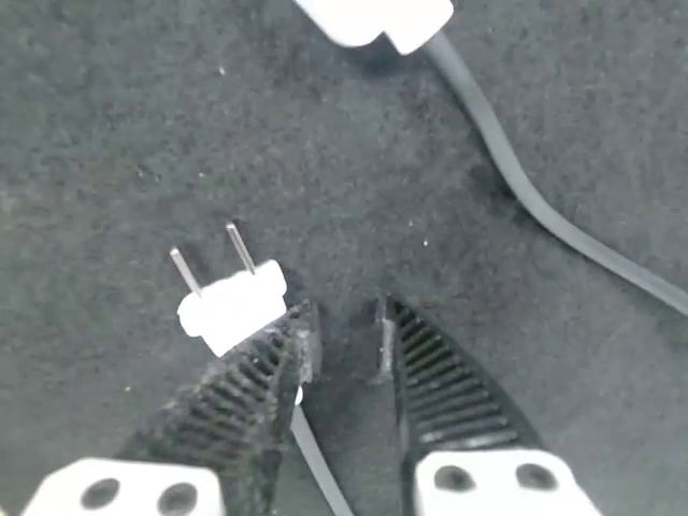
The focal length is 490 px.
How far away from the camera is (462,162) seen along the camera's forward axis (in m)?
0.113

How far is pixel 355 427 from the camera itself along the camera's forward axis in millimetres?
139

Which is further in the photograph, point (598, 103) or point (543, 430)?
point (543, 430)

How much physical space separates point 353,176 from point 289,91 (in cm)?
2.3

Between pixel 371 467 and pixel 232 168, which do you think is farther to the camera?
pixel 371 467

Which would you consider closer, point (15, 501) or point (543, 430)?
point (15, 501)

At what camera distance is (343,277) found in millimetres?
118

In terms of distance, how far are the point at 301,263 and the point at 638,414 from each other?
0.132 meters

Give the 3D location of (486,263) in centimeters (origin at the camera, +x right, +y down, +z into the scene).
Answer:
(3.8, 0.3, 12.6)

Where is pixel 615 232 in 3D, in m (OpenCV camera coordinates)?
(0.074, -0.005, 0.132)

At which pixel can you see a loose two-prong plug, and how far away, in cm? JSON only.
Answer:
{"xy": [229, 304], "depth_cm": 11.5}

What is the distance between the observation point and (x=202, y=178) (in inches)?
4.00

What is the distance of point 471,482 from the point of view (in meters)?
0.074

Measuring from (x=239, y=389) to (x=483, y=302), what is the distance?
7.0 cm

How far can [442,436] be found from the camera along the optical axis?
0.274 feet

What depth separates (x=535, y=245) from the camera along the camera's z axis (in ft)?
0.418

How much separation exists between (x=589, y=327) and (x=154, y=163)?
0.126 metres

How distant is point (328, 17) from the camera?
3.27 inches
